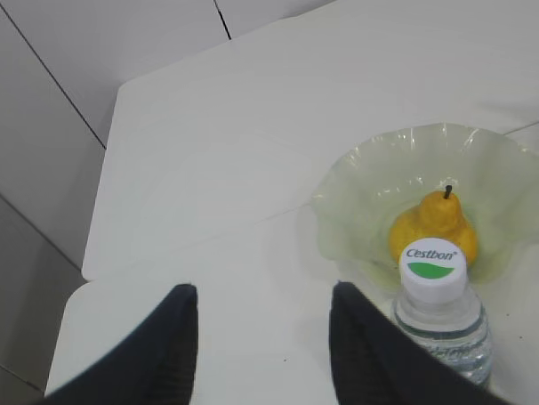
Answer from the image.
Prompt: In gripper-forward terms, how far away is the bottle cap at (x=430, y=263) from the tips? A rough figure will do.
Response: 0.10 m

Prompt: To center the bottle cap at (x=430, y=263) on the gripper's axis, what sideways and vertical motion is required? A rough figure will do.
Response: right 0.09 m, down 0.04 m

